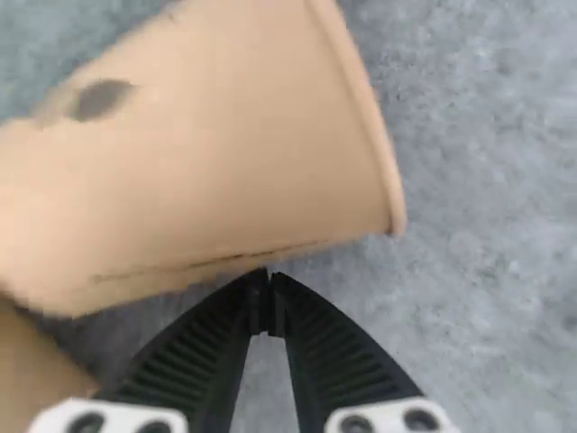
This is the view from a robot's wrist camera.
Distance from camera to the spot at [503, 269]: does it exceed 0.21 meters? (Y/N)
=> N
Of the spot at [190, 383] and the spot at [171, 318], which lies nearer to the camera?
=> spot at [190, 383]
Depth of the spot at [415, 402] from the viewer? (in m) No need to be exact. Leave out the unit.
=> 0.08
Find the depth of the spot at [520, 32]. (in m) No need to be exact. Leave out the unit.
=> 0.14
